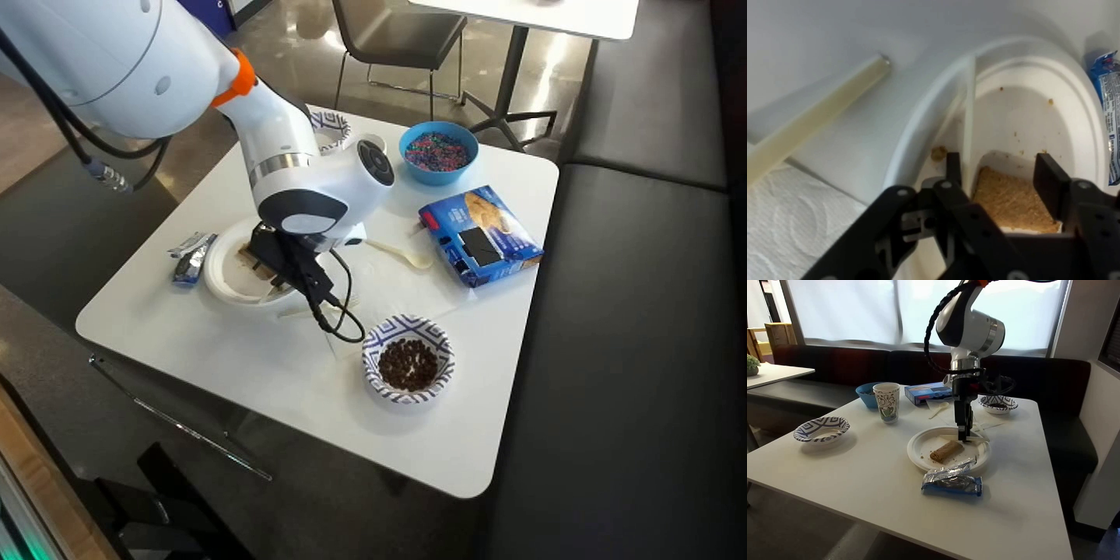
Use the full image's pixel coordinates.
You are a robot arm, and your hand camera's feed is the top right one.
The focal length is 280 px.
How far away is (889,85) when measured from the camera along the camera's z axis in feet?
0.470

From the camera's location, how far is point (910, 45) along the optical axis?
146mm

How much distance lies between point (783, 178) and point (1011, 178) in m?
0.133

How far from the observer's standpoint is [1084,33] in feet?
0.761

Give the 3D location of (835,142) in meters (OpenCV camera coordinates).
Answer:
(-0.045, 0.001, 0.133)

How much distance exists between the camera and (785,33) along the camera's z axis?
0.116 metres

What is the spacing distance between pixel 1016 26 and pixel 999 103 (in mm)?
53

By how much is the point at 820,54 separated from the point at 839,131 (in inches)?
1.35

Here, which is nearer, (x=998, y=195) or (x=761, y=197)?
(x=761, y=197)

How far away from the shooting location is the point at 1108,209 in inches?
3.88

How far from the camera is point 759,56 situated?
113 millimetres

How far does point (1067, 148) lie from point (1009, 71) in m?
0.103

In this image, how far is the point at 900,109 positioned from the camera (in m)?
0.148

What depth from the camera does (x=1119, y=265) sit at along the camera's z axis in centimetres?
7.0

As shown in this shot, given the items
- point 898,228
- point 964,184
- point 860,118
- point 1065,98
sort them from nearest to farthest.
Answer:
point 898,228
point 860,118
point 964,184
point 1065,98

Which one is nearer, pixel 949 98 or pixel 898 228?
pixel 898 228

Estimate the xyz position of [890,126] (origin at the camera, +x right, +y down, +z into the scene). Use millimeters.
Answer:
(-22, -7, 146)
